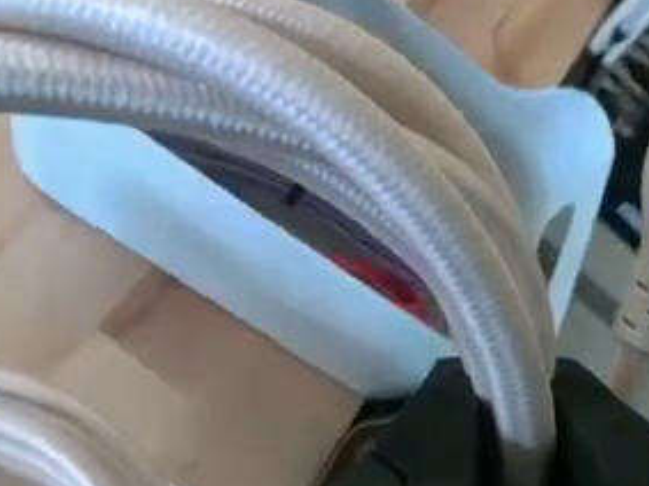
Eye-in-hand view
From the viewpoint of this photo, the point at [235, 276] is 10.2 inches away.
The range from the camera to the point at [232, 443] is 10.9 inches.
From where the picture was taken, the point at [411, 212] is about 3.0 inches away.
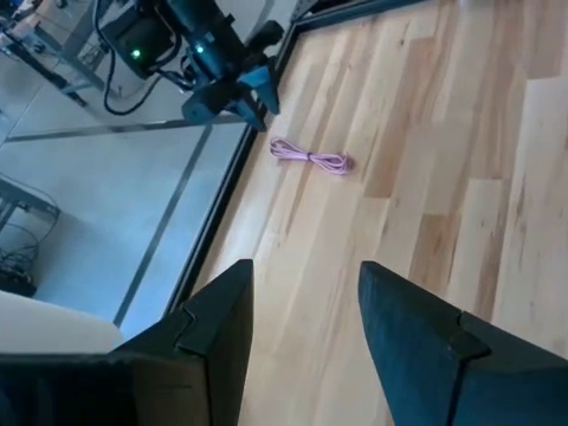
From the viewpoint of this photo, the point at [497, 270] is 15.7 inches away.
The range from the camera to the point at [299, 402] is 17.0 inches.
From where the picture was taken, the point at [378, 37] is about 26.2 inches away.
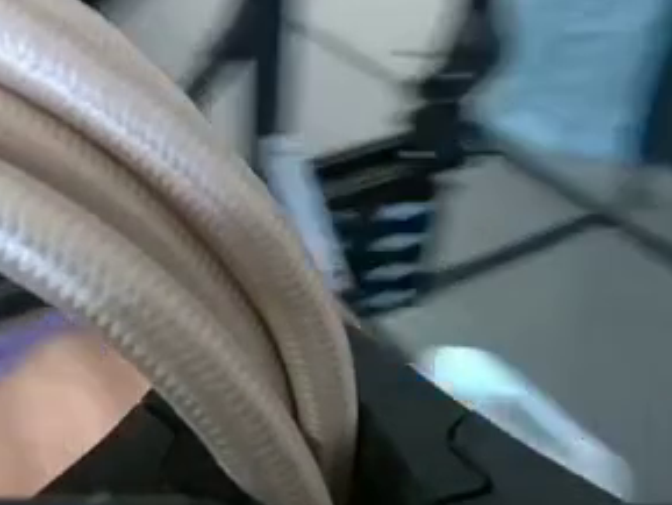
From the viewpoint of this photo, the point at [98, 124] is 2.5 inches away.
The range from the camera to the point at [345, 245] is 33.5 inches.
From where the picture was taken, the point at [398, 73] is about 121.0 inches away.
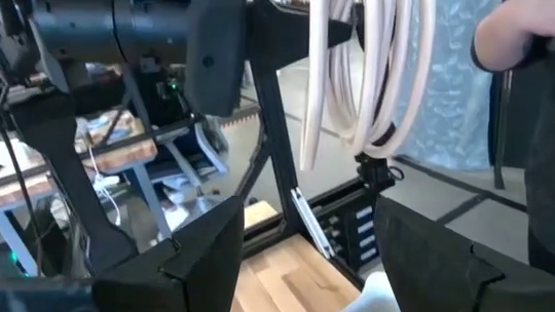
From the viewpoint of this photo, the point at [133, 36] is 8.6 inches away.
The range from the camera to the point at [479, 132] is 86.7 inches.
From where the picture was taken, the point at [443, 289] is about 2.7 inches away.
